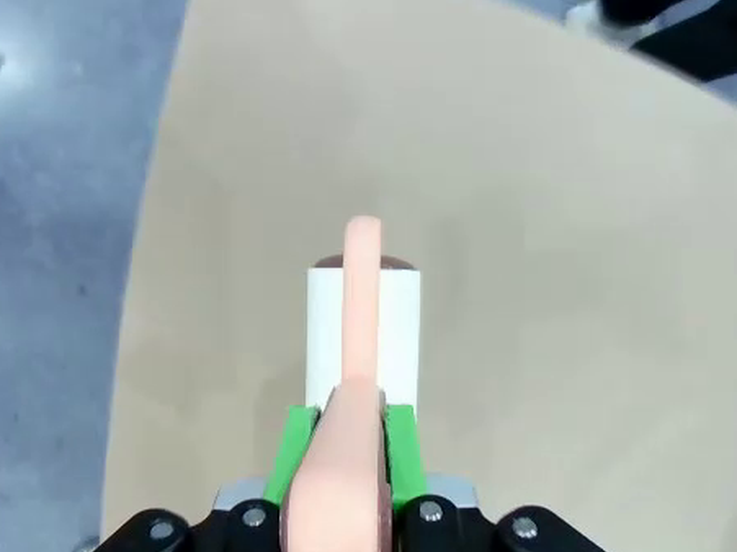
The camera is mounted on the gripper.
Question: What distance separates the spot at (687, 213) from the camera?
Answer: 40 cm

Question: What distance separates the table near (589, 307) from the camera?
Answer: 37 cm

Question: What distance separates the white roll near (399, 340) from the camera?
Answer: 21 cm

Question: What distance separates the spot at (18, 134) from the camera?
Answer: 107 cm

Question: What distance separates the spot at (54, 97) from the camera?
Answer: 109 cm

Question: What distance separates the spot at (113, 329) from the camera?
Answer: 111 cm

Question: How far from the camera would you say the spot at (566, 516) is?
Answer: 36 cm

